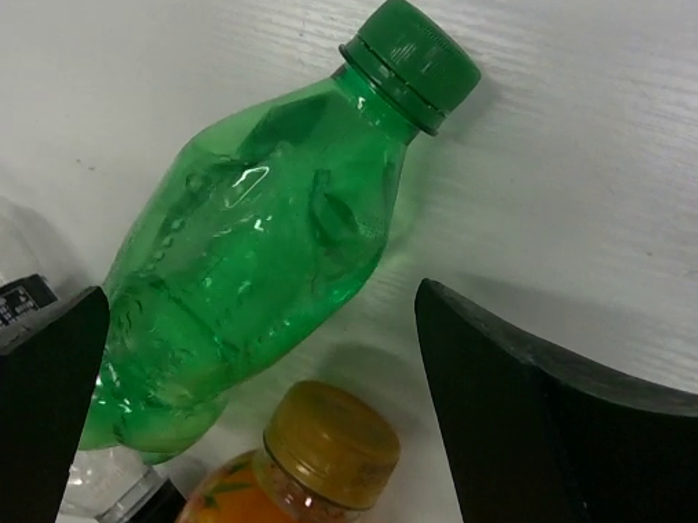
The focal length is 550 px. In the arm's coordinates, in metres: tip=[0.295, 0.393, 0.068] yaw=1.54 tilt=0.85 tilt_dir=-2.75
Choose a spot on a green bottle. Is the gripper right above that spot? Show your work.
Green bottle: at (260, 230)
Spot straight below the gripper: (261, 297)
Gap right in the image ≈ 0.005 m
Gap up in the image ≈ 0.019 m
Image right, in the arm's axes = (cos(yaw), sin(yaw)) = (cos(1.54), sin(1.54)) = (0.031, 1.000)
Image up, in the arm's axes = (-sin(yaw), cos(yaw)) = (-1.000, 0.031)
Move = gap right × image right + gap up × image up = 0.005 × (0.031, 1.000) + 0.019 × (-1.000, 0.031) = (-0.019, 0.006) m
Goal = tip + move = (0.295, 0.393) + (-0.019, 0.006) = (0.276, 0.399) m
Length of the move = √((-0.019)² + 0.006²) = 0.01992 m
Lined up (within 0.02 m)? 0.01992 < 0.02, so yes
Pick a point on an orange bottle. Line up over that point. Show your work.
Orange bottle: at (298, 494)
Spot straight below the gripper: (261, 297)
Gap right in the image ≈ 0.008 m
Gap up in the image ≈ -0.060 m
Image right, in the arm's axes = (cos(yaw), sin(yaw)) = (cos(1.54), sin(1.54)) = (0.031, 1.000)
Image up, in the arm's axes = (-sin(yaw), cos(yaw)) = (-1.000, 0.031)
Move = gap right × image right + gap up × image up = 0.008 × (0.031, 1.000) + (-0.060) × (-1.000, 0.031) = (0.060, 0.006) m
Goal = tip + move = (0.295, 0.393) + (0.060, 0.006) = (0.355, 0.399) m
Length of the move = √(0.060² + 0.006²) = 0.060 m
Lined up already (within 0.02 m)? 0.060 ≥ 0.02, so no
